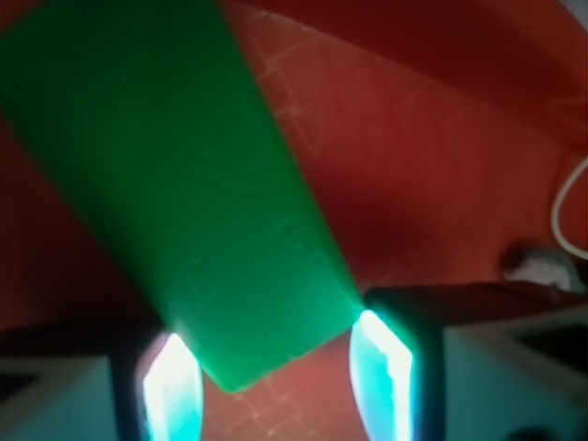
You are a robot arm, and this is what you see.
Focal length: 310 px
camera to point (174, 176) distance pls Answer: 0.057 m.
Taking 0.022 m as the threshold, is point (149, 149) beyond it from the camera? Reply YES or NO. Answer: YES.
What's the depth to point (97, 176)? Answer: 0.055 m.
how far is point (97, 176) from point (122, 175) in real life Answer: 0.005 m.
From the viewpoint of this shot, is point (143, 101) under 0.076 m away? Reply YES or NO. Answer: YES.
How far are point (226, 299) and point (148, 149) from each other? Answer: 0.034 m.
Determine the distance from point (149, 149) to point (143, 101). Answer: 0.008 m.
